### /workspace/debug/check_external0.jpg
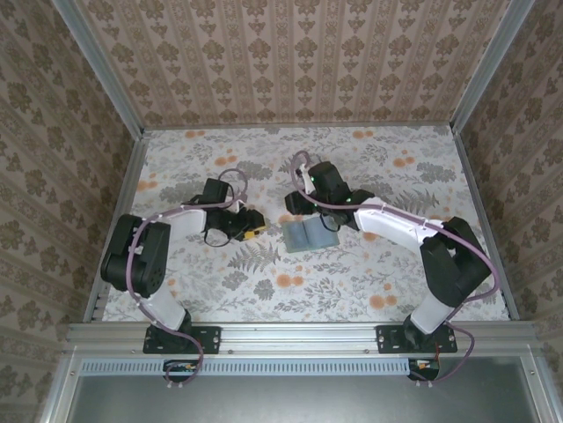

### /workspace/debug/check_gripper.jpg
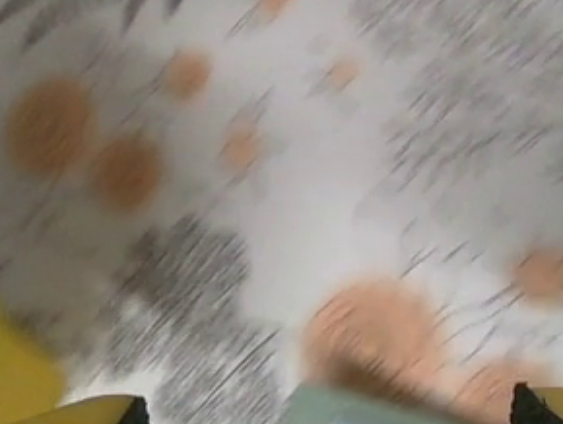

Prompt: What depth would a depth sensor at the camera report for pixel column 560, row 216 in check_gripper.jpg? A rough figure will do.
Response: 21 cm

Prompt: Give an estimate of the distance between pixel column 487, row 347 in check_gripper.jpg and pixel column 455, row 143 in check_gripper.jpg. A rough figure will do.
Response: 6 cm

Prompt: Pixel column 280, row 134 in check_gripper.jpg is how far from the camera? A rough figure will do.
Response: 25 cm

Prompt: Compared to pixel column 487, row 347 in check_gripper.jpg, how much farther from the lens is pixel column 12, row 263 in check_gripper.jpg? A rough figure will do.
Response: 6 cm

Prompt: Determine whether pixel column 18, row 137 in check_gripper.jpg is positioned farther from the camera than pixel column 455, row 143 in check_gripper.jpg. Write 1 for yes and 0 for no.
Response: 1

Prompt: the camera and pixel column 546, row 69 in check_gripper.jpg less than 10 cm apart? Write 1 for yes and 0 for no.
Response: 0

